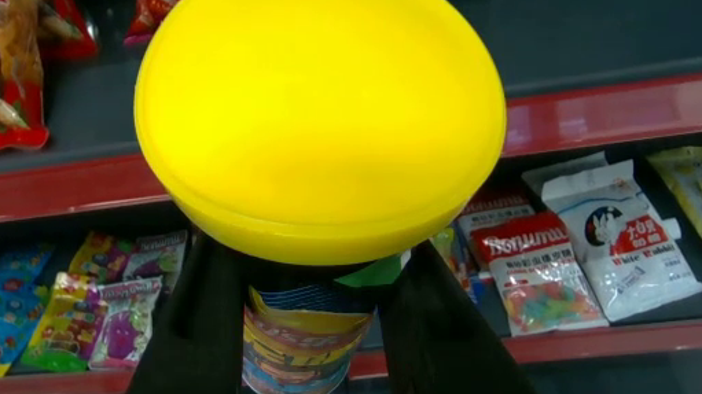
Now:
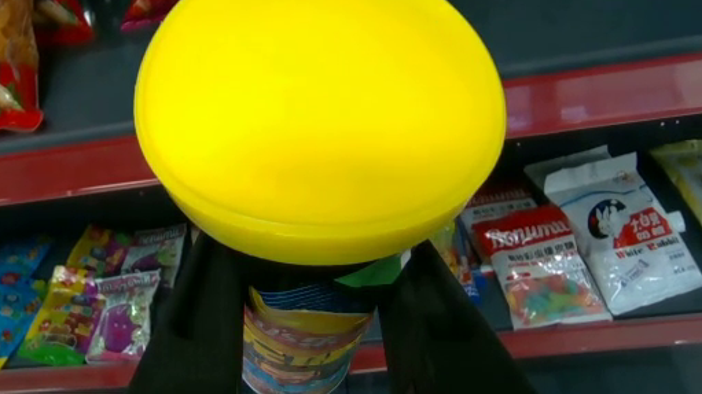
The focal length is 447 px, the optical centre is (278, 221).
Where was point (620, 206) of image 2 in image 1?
[616, 213]
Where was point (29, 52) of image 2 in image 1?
[34, 69]
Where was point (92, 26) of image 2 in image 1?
[95, 40]
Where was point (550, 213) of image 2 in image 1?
[547, 220]
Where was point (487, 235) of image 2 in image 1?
[485, 242]
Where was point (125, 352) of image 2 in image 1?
[128, 358]
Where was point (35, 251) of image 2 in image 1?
[37, 258]
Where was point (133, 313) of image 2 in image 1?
[136, 320]
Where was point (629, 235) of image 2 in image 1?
[626, 242]
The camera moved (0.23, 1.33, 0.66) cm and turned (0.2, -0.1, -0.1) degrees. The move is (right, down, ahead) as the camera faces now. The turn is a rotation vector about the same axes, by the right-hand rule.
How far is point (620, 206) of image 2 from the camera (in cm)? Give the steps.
In image 1: (616, 213)
Lens distortion: small
With the camera's turn undone = (616, 213) rotated by (-0.2, 0.1, 0.1) degrees = (617, 215)
Disparity in y = 215 - 206 = 9 px, too small to triangulate
Estimated depth ~ 64.0 cm
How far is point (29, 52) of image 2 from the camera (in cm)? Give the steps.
In image 1: (34, 69)
Lens distortion: small
With the camera's turn undone = (34, 69) rotated by (-0.2, 0.1, 0.1) degrees = (36, 70)
Disparity in y = 70 - 52 = 18 px
Pixels from centre = 70 - 221 = -151 px
Depth = (focal length * move down - pixels from centre * move ahead) / disparity = (447 * 1.33 - (-151) * 0.66) / 18 = (594.51 - (-99.66)) / 18 = 694.17 / 18 = 38.6 cm
